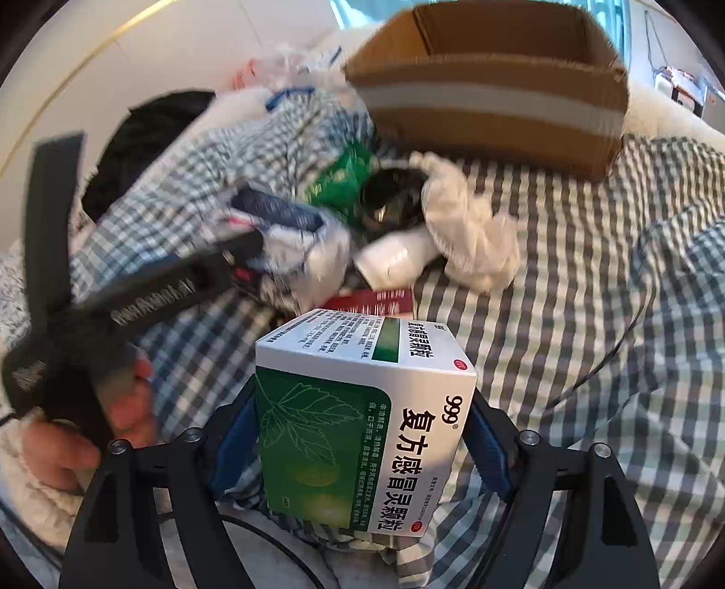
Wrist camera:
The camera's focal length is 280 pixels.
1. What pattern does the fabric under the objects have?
Dark and white checks
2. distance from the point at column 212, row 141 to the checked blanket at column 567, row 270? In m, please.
Straight line: 0.442 meters.
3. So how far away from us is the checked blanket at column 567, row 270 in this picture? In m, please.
Somewhere near 0.178 meters.
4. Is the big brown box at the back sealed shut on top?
No, it's open
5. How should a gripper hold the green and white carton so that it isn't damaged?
Gently by its sides, without crushing it
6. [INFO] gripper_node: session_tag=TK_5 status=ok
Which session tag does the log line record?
TK_5
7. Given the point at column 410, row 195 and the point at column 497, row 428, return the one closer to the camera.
It looks like the point at column 497, row 428 is nearer.
